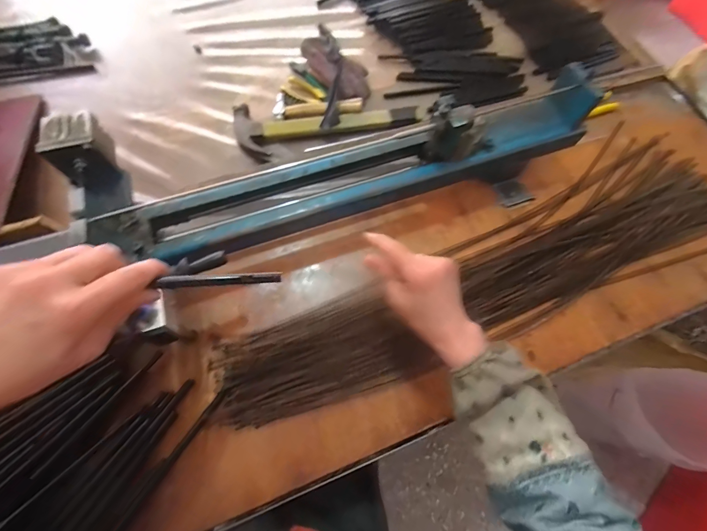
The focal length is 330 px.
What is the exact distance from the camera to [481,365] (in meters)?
0.312

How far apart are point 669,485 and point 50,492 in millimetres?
1465

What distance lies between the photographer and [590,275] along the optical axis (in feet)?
1.590

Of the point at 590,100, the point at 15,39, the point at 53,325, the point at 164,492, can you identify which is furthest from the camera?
the point at 15,39

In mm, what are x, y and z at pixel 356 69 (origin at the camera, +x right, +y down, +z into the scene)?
(5, -372, 621)

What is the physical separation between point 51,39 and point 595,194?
104.7cm

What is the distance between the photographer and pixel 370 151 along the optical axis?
46.7 centimetres

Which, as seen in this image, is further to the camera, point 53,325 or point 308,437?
point 308,437

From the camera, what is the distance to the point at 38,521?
13.22 inches

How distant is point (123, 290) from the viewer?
8.69 inches

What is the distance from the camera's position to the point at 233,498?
373 mm

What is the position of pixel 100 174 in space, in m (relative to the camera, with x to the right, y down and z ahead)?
(-0.304, -0.109, 0.392)

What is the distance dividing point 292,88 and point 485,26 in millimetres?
453

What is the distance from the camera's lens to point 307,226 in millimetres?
473

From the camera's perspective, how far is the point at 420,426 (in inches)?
16.08

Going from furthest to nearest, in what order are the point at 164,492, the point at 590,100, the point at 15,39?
the point at 15,39
the point at 590,100
the point at 164,492

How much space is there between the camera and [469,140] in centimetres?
45.8

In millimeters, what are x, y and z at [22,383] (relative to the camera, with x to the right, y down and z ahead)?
(-194, 69, 191)

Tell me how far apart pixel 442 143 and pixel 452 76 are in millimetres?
300

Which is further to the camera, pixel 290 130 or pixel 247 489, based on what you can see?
pixel 290 130

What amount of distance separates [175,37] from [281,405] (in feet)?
2.516

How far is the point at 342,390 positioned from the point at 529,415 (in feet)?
0.723

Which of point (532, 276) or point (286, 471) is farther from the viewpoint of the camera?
point (532, 276)
